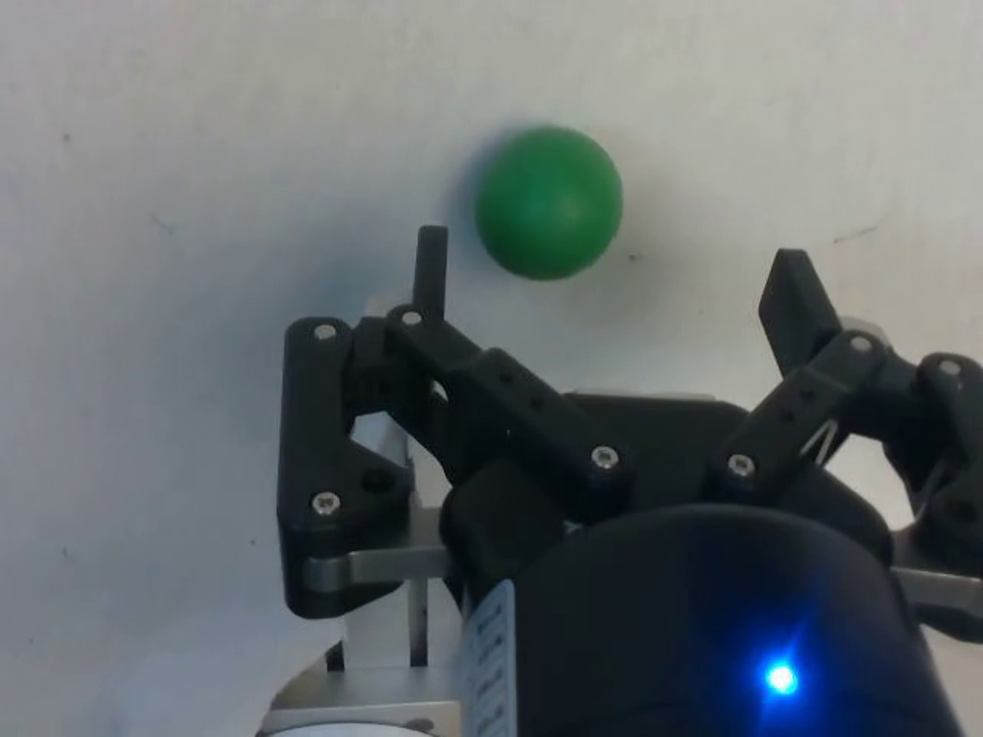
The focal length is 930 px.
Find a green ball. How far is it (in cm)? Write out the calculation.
Pixel: (547, 214)
Edge pixels: (549, 128), (549, 278)
Size in pixels = 278 - 128 = 150 px
Physical size: about 4.2 cm
Distance = focal length * physical size / size in pixels = 930 * 4.2 / 150 = 26.0 cm
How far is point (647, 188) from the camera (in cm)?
29.5
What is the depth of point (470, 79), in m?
0.27
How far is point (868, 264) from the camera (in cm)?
31.9
